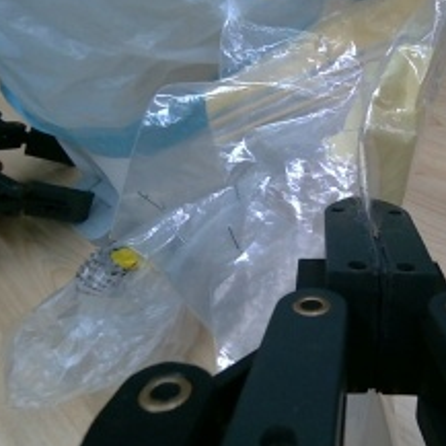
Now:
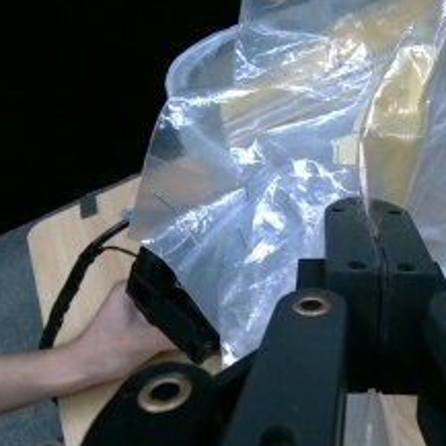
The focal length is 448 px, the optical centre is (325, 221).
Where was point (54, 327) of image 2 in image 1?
out of view
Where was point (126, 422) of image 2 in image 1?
on the gripper
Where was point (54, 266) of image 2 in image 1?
out of view
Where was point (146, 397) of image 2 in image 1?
on the gripper
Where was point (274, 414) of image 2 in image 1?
on the gripper
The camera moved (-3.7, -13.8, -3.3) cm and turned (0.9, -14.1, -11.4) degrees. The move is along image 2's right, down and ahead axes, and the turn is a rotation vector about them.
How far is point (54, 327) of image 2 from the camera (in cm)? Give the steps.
Same point in image 1: out of view, so can't triangulate
Depth by eye ≈ 39.6 cm
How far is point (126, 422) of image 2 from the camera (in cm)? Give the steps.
Same point in image 1: it moves with the camera, so can't triangulate
Depth by eye ≈ 5.2 cm
